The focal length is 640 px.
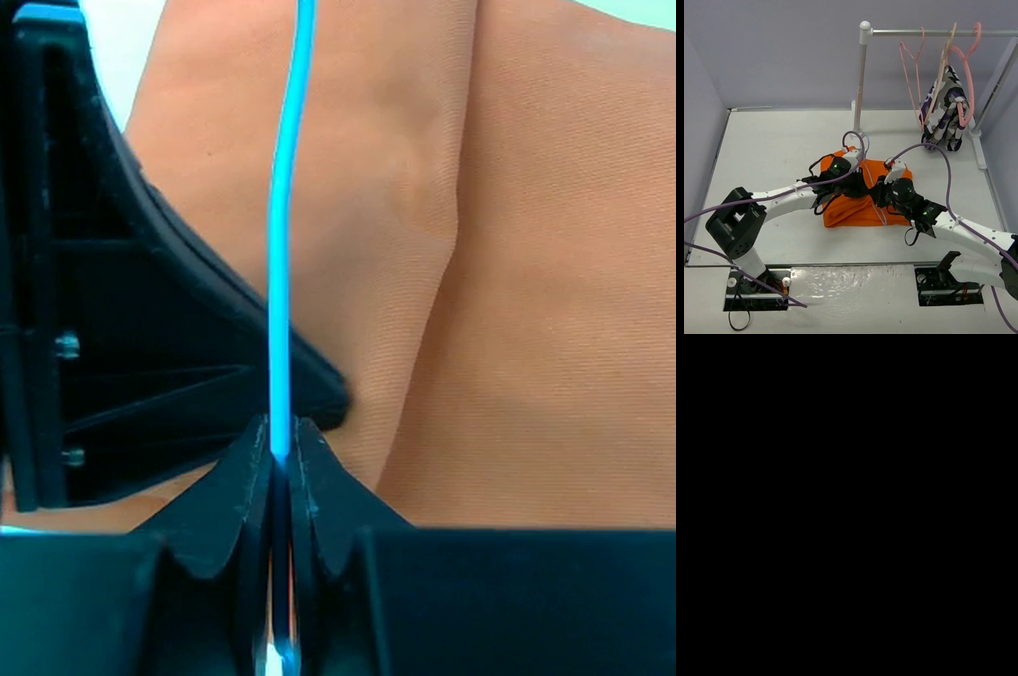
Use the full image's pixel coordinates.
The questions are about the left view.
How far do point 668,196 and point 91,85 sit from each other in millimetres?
197

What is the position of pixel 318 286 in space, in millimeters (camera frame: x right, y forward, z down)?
(-7, 220, -18)

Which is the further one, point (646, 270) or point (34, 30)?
point (646, 270)

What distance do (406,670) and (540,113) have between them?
242 millimetres

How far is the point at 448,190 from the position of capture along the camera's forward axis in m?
0.225

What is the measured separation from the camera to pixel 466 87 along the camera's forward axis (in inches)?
9.19

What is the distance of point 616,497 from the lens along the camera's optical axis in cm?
22.1

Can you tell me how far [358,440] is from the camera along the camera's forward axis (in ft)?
0.614

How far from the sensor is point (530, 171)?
24.2 cm

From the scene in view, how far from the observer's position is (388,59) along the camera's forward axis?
24.5cm

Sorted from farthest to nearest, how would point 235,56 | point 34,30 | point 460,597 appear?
point 235,56 → point 34,30 → point 460,597

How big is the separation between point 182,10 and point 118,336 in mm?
220

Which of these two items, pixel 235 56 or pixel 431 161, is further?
pixel 235 56

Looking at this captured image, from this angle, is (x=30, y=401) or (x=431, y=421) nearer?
(x=30, y=401)

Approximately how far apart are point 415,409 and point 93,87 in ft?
0.548

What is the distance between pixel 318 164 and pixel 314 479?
178 millimetres

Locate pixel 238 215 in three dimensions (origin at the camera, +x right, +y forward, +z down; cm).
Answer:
(-4.1, 26.2, -5.0)

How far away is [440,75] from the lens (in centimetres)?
23.2

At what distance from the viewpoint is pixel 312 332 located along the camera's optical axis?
0.208 metres

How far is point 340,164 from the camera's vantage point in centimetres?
25.0

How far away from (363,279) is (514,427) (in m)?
0.075

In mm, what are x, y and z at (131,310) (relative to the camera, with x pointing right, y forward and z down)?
(-44, 134, -6)

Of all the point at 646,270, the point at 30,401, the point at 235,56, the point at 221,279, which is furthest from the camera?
the point at 235,56
